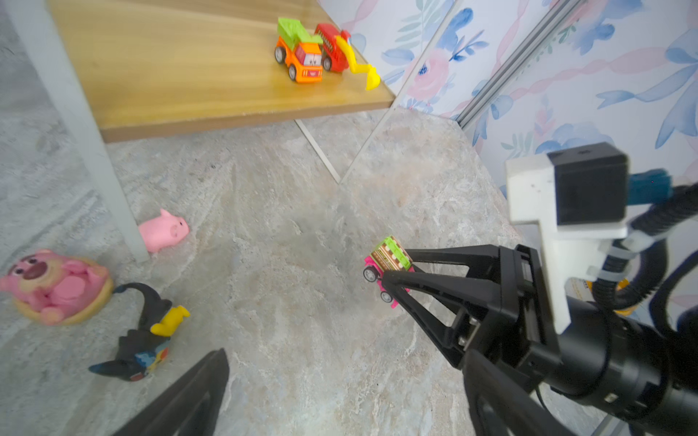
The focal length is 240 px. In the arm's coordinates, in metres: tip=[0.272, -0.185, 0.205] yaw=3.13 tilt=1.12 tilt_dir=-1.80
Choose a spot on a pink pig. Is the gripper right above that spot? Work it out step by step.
Pink pig: at (165, 229)
Where the gripper would land: (263, 390)
Error right in the picture ≈ -0.125 m
Error up in the picture ≈ 0.130 m
Picture right, in the arm's axes = (cos(yaw), sin(yaw)) = (cos(3.13), sin(3.13)) = (-1.000, 0.012)
Picture up, in the arm's axes = (-sin(yaw), cos(yaw)) = (-0.012, -1.000)
Move = error right × picture right + error up × picture up = -0.125 × (-1.000, 0.012) + 0.130 × (-0.012, -1.000) = (0.123, -0.132) m
New position = tip + move = (0.272, -0.185) + (0.123, -0.132) = (0.395, -0.317) m
Distance to move = √(0.123² + (-0.132)²) = 0.180 m
Lined up (within 0.02 m)? 0.180 ≥ 0.02, so no
